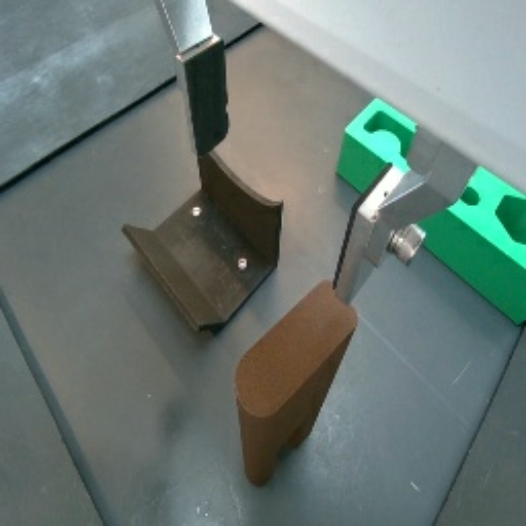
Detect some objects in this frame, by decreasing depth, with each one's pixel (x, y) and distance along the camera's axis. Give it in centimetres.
1. black metal bracket: [220, 245], 34.7 cm
2. green block with holes: [481, 237], 30.2 cm
3. brown block: [282, 383], 13.7 cm

